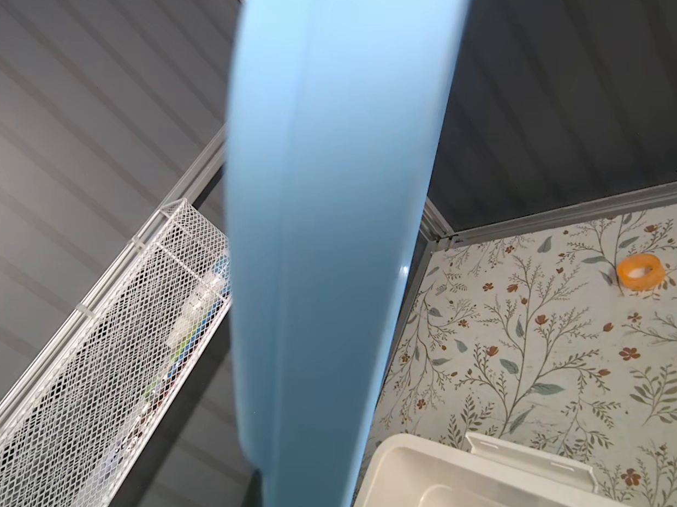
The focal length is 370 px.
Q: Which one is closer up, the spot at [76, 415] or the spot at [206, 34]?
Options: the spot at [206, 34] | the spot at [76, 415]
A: the spot at [76, 415]
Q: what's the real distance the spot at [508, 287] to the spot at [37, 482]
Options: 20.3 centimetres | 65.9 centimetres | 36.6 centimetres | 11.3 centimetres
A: 65.9 centimetres
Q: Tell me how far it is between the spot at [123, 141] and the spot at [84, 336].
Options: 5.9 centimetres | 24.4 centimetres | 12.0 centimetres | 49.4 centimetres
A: 24.4 centimetres
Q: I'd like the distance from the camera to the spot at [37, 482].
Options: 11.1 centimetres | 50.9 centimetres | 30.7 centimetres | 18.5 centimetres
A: 30.7 centimetres
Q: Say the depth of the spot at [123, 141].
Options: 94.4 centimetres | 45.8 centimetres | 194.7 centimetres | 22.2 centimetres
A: 45.8 centimetres
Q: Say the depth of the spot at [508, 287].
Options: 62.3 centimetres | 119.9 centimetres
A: 62.3 centimetres
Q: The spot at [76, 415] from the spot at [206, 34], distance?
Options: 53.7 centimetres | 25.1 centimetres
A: 53.7 centimetres
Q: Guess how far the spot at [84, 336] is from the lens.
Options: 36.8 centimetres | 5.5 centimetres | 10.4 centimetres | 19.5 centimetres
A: 36.8 centimetres
